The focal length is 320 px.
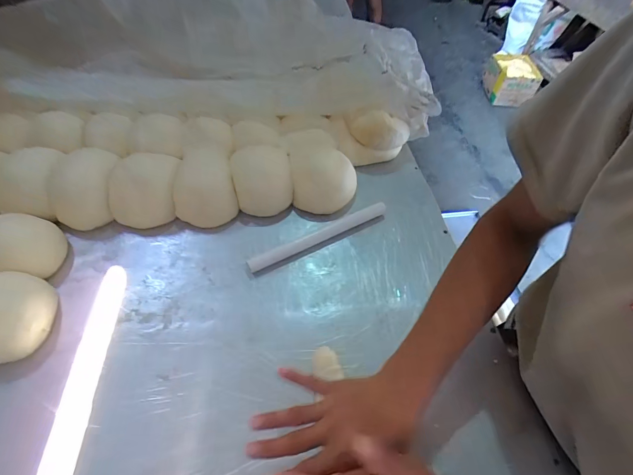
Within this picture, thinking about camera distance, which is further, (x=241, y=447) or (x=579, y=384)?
(x=241, y=447)

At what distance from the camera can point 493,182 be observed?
1.786 meters

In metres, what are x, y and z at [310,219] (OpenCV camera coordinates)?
(-0.011, -0.032, 0.557)

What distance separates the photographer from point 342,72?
64.5 centimetres

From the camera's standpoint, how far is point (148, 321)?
0.447 metres

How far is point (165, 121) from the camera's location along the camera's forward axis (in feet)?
1.925

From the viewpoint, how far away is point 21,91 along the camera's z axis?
22.76 inches

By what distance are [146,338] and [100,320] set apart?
0.272 ft

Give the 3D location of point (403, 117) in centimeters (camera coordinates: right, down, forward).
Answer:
(17.3, -23.6, 63.0)

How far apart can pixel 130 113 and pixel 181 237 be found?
0.865 ft

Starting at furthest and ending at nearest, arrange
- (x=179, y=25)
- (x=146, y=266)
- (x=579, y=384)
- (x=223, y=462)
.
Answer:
(x=179, y=25) → (x=146, y=266) → (x=223, y=462) → (x=579, y=384)

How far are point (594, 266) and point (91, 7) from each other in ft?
3.054

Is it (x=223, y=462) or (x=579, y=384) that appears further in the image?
(x=223, y=462)

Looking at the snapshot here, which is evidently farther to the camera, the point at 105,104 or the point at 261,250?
the point at 105,104

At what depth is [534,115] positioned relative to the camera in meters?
0.277

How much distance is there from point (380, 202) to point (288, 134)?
0.222 m

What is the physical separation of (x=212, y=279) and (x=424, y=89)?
53.5cm

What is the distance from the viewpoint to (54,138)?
57.6 cm

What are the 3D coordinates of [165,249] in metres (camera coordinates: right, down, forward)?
(-0.247, 0.019, 0.521)

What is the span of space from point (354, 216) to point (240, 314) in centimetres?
24.7

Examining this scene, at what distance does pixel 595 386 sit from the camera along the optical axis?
25.1 centimetres

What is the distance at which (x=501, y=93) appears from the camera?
7.532 feet

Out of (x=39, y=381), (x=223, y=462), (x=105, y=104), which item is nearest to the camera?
(x=223, y=462)
